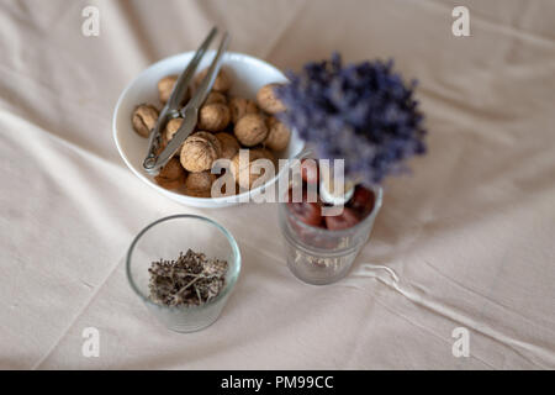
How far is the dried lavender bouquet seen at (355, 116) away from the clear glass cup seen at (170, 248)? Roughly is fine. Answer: 0.23 metres
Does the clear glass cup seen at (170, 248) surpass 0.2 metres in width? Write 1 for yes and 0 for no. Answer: 0
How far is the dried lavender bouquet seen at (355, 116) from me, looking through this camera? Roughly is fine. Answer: 0.50 metres
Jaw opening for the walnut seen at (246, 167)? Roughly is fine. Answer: 0.04 metres
